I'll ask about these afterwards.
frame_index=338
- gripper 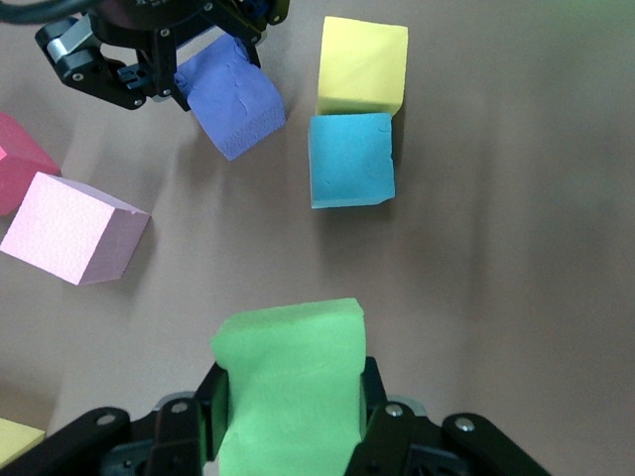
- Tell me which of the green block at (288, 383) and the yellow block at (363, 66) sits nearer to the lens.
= green block
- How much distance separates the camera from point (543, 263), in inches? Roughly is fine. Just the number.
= 13
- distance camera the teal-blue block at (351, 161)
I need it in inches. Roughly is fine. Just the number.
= 11
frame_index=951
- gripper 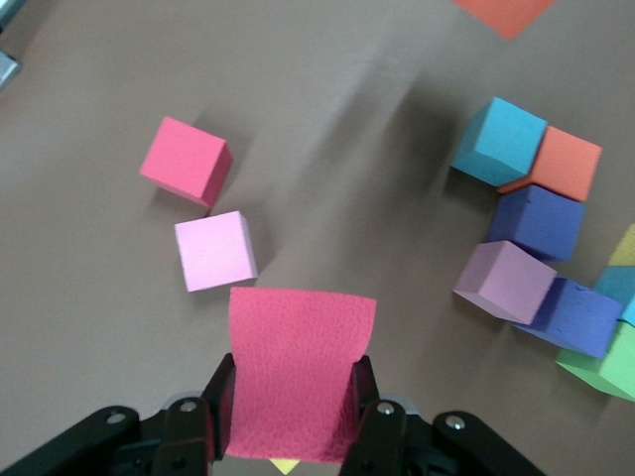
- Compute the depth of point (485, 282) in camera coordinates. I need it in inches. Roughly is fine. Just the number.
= 14
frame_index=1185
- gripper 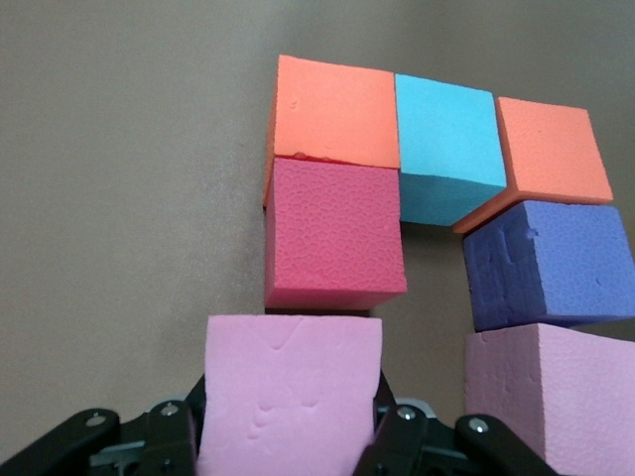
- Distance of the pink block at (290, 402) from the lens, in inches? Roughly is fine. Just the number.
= 5
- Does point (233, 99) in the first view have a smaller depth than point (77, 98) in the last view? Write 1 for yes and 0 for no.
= 0
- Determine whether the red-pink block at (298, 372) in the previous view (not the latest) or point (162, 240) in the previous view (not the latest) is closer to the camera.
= red-pink block at (298, 372) in the previous view (not the latest)
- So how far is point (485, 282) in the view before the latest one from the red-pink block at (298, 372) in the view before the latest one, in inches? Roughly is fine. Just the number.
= 11
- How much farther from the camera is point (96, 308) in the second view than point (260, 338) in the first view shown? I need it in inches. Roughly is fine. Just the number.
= 10
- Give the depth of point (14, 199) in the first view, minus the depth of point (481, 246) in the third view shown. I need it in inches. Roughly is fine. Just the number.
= 3
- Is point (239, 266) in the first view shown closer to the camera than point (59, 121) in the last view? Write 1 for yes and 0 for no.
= 0
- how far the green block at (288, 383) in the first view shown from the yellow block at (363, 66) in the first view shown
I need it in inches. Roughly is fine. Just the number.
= 9
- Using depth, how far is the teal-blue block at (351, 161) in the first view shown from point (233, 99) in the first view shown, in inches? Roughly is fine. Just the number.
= 4
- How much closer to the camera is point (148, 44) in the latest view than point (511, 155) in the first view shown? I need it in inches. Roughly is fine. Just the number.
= 4
